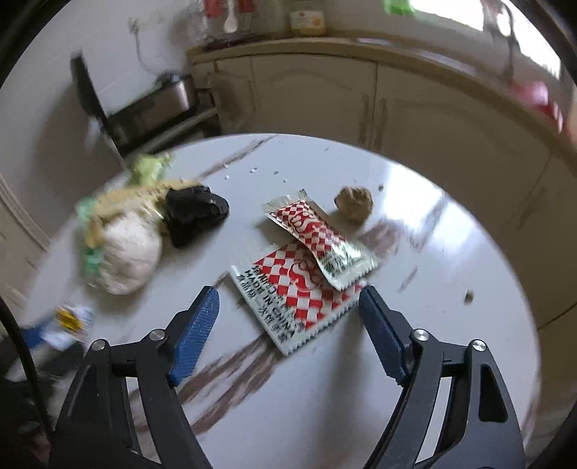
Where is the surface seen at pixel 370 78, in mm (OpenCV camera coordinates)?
(188, -342, 378)

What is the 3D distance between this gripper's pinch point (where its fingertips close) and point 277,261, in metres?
0.02

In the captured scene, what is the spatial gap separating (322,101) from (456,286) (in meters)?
0.56

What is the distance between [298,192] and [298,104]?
1.729 feet

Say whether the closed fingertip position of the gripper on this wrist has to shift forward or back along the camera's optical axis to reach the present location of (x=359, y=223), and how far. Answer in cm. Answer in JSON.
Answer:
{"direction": "forward", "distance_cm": 2.4}

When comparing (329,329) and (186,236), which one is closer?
(329,329)

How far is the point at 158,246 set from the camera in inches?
5.57

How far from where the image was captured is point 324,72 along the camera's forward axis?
44.1cm

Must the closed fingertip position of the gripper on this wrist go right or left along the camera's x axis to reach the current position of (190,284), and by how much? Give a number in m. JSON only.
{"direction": "left", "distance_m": 0.066}

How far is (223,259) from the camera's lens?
0.487 ft

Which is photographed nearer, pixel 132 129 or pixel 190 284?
pixel 190 284

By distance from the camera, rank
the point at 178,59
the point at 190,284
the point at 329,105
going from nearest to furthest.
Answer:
1. the point at 190,284
2. the point at 329,105
3. the point at 178,59

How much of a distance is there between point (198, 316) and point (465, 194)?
0.57 metres

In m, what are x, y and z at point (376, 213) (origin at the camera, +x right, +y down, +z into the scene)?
(0.069, -0.015, 0.158)

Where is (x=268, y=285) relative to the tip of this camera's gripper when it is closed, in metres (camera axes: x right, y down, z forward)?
(-0.012, -0.005, 0.003)

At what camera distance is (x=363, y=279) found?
0.13 m

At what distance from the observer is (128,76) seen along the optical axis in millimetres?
585

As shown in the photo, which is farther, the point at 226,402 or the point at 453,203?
the point at 453,203

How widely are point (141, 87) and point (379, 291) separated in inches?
43.67

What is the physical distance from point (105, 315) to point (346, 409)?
0.18m

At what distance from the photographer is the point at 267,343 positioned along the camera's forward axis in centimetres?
11.2

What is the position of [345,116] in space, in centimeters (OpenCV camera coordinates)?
(15.5, -30.0, 50.1)

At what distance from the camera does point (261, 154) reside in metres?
0.22

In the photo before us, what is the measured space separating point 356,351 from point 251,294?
7.0cm

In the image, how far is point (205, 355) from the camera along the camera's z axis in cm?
11.0

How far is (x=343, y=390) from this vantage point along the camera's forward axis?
3.60 inches

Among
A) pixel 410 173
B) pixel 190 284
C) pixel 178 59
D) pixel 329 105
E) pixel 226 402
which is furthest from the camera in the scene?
pixel 178 59
